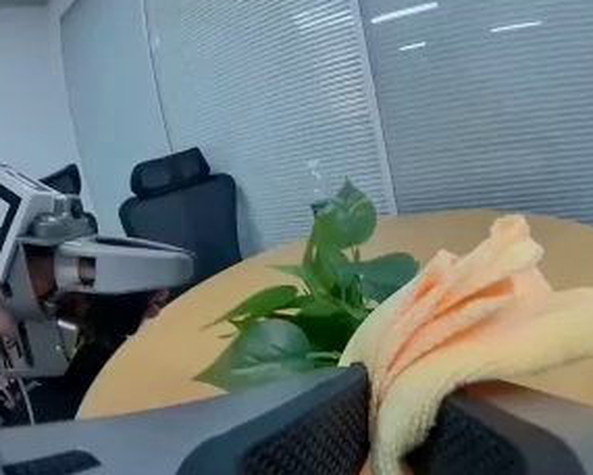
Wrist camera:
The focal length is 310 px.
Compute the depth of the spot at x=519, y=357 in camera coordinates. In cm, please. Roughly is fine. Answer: Around 7 centimetres.
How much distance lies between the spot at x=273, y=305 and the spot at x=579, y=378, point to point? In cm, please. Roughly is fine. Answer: approx 33 centimetres
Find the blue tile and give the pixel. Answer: There isn't a blue tile in this view.
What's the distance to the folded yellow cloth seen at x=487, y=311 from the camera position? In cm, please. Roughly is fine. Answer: 8 centimetres.
